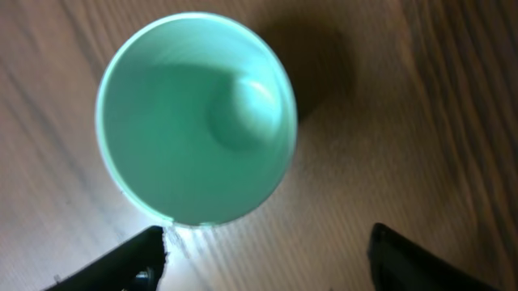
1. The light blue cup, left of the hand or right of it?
left
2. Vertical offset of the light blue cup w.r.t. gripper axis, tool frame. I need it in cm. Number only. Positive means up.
+1.9
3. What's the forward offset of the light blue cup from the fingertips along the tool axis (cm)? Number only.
8.3
